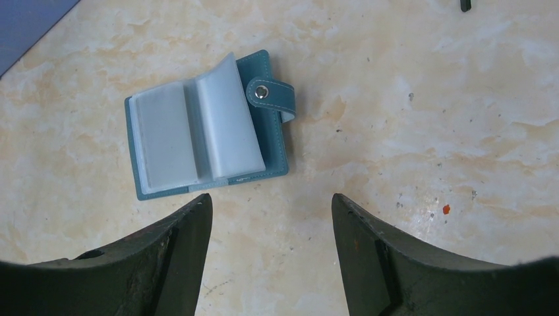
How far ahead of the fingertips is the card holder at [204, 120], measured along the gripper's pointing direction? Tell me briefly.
About 10.9 cm, forward only.
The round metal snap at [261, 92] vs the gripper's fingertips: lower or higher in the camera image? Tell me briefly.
In the camera image, the round metal snap at [261, 92] appears higher than the gripper's fingertips.
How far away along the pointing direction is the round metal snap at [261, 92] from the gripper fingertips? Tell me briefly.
8.9 cm in the pointing direction.
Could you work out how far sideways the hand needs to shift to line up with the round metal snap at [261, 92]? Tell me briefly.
0.9 cm left, more or less.
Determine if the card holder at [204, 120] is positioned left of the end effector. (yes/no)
yes
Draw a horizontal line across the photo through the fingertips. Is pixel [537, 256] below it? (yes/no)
Yes.
